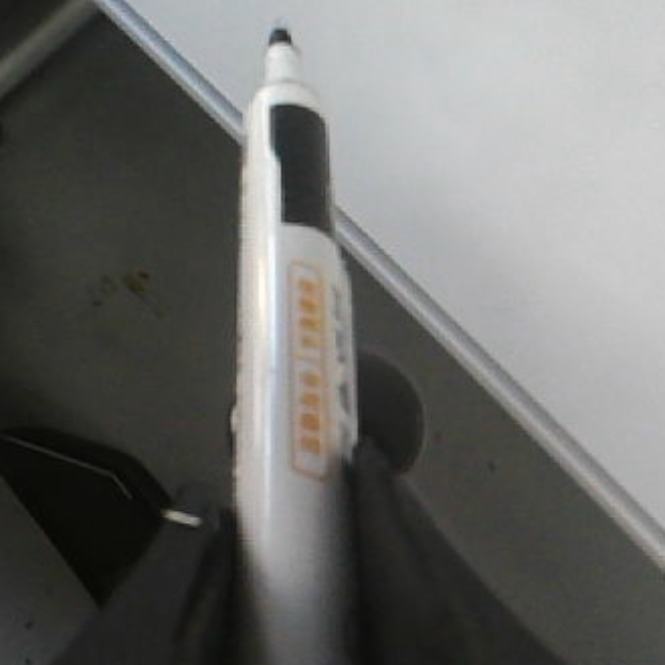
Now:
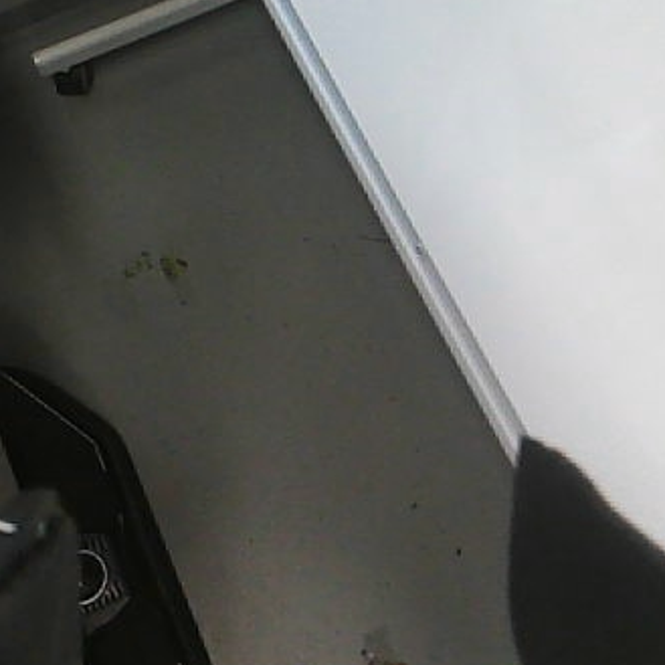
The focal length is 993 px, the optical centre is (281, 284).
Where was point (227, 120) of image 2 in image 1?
[142, 124]
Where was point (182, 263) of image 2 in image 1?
[145, 276]
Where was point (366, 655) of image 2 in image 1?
hidden
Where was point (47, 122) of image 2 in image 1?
out of view
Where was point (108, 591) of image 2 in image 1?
hidden
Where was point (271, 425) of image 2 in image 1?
hidden
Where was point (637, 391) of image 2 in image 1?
[541, 246]
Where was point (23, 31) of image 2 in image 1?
out of view
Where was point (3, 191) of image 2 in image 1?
out of view
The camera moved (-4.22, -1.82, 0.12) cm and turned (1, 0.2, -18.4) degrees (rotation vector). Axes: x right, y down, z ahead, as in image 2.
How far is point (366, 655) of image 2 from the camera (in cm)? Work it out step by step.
Match in image 1: hidden, so can't triangulate
Depth: about 103.4 cm
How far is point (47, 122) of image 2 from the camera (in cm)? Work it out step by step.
Match in image 1: out of view, so can't triangulate
Depth: about 124.3 cm
